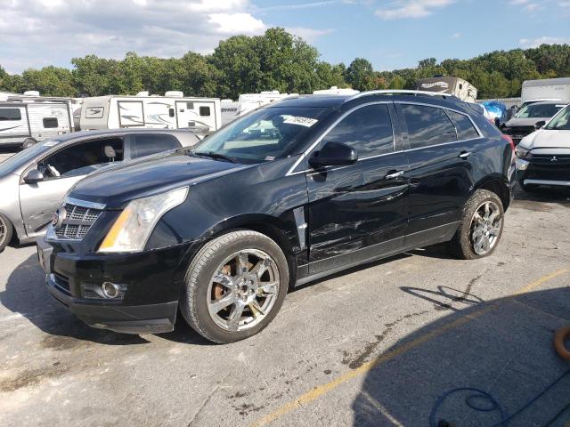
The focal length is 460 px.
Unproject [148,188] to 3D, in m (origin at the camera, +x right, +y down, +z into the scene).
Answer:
(-0.94, -0.17, 3.17)

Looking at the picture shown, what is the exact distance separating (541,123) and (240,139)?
41.9ft

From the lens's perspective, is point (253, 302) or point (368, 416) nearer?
point (368, 416)

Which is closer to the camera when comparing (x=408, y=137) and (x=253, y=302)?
(x=253, y=302)

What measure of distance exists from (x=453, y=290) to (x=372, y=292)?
747 mm

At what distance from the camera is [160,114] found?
2256cm

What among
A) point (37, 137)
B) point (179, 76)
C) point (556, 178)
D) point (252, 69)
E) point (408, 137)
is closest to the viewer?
point (408, 137)

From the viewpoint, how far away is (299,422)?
98.5 inches

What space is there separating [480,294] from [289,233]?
6.26ft

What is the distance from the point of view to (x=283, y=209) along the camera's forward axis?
135 inches

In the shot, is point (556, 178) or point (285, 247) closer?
point (285, 247)

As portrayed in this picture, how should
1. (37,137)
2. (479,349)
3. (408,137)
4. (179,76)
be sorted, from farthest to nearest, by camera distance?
(179,76), (37,137), (408,137), (479,349)

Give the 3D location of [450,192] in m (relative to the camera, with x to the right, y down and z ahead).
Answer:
(1.64, -0.21, 4.57)

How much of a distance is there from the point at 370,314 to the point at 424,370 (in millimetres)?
859

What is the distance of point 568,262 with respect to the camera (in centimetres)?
493

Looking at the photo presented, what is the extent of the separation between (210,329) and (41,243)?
5.24ft

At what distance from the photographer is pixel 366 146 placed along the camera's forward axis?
13.1 feet

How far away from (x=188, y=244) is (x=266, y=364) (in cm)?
95

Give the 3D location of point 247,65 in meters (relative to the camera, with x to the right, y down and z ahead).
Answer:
(-5.12, -20.05, 62.44)

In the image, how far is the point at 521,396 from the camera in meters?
2.68

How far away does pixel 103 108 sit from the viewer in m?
20.8

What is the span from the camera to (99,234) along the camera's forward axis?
3.03m

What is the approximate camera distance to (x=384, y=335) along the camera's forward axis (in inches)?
134
